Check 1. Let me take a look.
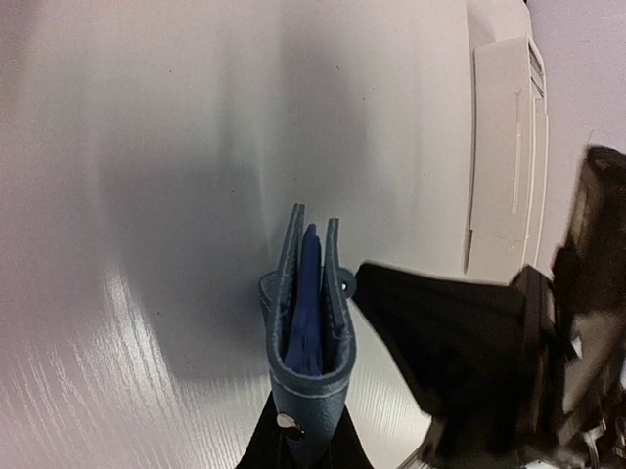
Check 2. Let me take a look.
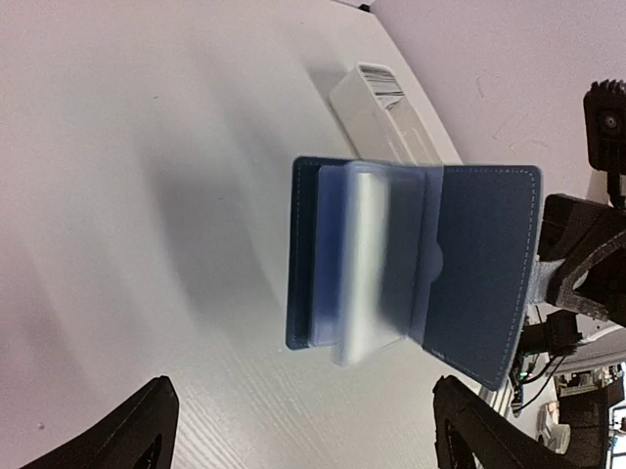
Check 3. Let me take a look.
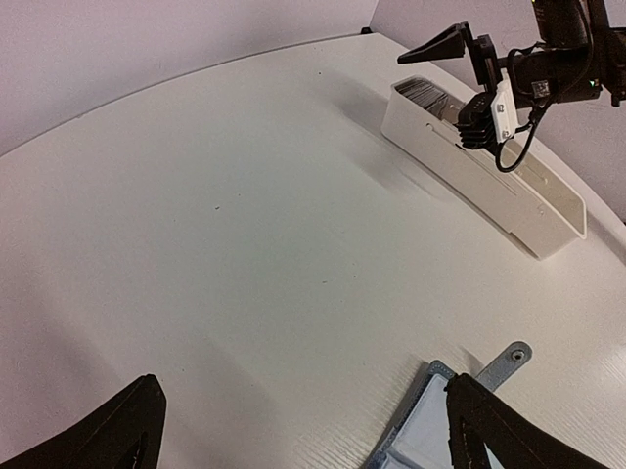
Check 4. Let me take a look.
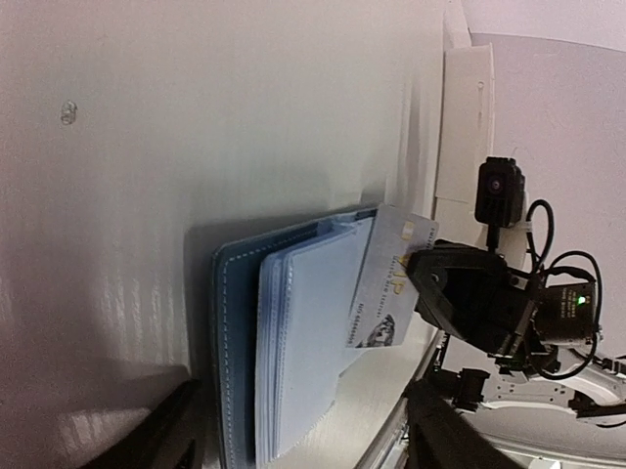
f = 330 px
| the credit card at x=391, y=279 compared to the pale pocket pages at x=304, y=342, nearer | pale pocket pages |
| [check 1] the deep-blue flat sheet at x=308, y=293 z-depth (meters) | 0.07 |
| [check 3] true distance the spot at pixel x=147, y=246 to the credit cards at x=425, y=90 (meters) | 0.35 |
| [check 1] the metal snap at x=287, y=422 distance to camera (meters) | 0.05 |
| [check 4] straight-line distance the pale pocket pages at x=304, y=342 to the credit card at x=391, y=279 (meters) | 0.09 |
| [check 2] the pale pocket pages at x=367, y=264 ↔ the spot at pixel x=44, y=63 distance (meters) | 0.27 |
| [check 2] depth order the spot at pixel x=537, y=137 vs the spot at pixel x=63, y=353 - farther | spot at pixel x=537, y=137 |
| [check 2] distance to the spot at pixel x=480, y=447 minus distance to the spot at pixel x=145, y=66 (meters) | -0.18 |
